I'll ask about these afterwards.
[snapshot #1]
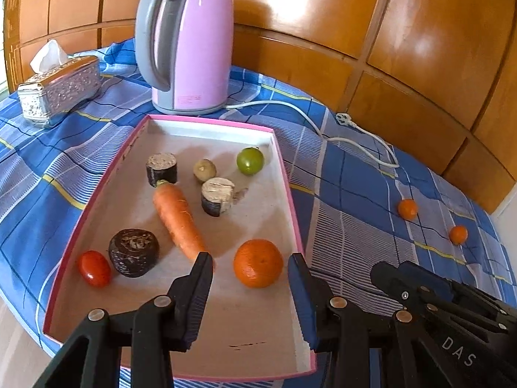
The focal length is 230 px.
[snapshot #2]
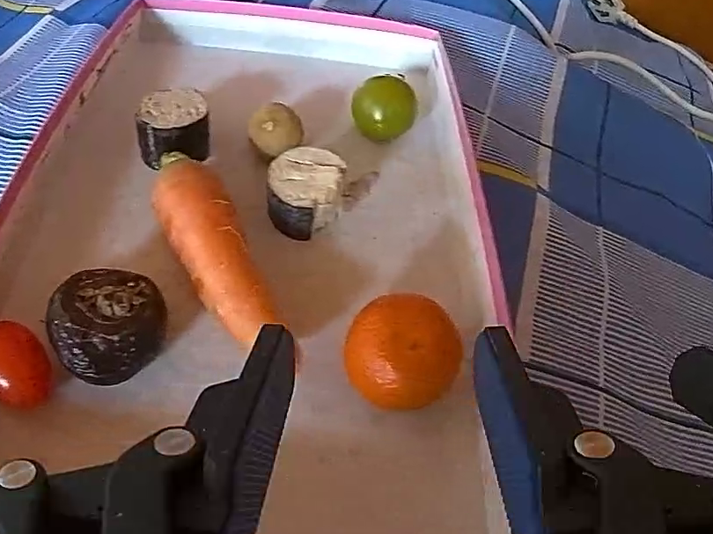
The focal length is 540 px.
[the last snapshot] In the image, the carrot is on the left.
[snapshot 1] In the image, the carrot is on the left.
